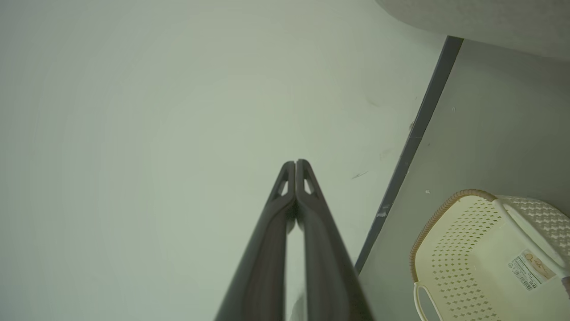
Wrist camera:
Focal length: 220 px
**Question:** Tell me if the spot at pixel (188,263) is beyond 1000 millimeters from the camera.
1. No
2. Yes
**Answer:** 1.

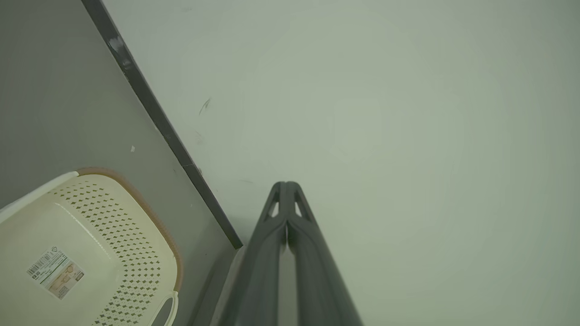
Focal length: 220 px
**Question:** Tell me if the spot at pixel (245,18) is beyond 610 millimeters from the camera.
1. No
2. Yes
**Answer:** 1.

